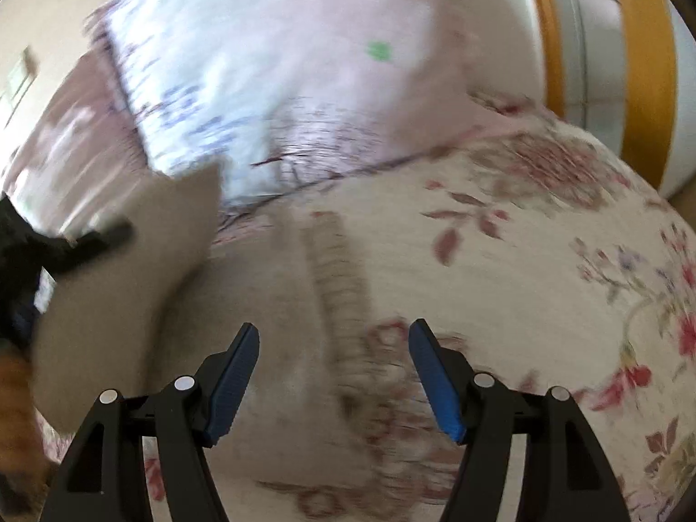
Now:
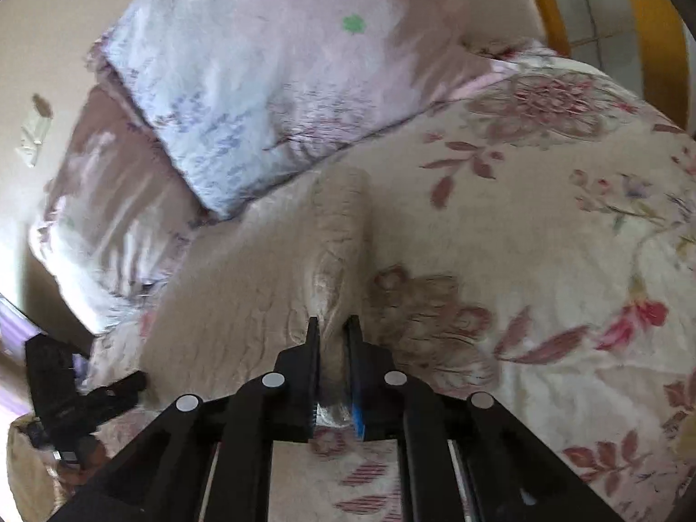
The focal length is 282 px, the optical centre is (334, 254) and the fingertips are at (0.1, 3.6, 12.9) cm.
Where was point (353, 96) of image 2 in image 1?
[360, 126]
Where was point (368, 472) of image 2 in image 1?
out of view
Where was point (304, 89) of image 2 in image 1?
[311, 107]
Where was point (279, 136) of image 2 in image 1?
[270, 153]
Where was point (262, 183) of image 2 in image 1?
[242, 200]
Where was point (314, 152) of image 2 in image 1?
[304, 177]
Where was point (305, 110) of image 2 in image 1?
[306, 130]
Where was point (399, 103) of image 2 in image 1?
[403, 142]
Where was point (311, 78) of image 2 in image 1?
[321, 98]
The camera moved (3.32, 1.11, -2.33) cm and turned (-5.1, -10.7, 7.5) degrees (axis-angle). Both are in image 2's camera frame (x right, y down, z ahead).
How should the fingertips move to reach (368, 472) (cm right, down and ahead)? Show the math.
Same point in image 1: out of view, so can't triangulate
Depth by eye ~ 11.5 cm
Right of the camera ~ 1.8 cm
Down from the camera ~ 11.5 cm
From the fingertips = (right, down, depth) - fingertips = (1.8, 11.5, 11.5) - (0.1, 3.6, 12.9) = (1.7, 7.9, -1.4) cm
Between the fingers? no
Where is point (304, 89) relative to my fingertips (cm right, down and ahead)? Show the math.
Same point in image 1: (311, 107)
Lens distortion: large, but it has little effect on this depth
Corrected for the turn = (311, 107) rotated by (5.1, 10.7, -7.5) degrees = (342, 75)
Shift in x = 342 - 304 = 38 px
Pixels from centre = 342 - 334 = 8 px
Depth = (focal length * move right - pixels from centre * move ahead) / shift = (282 * 3.32 - 8 * (-2.33)) / 38 = (936.24 - (-18.64)) / 38 = 954.88 / 38 = 25.1 cm
Right of the camera ~ -3.1 cm
Down from the camera ~ -16.9 cm
From the fingertips = (right, down, depth) - fingertips = (-3.1, -16.9, 25.1) - (0.1, 3.6, 12.9) = (-3.2, -20.5, 12.2) cm
Between the fingers? no
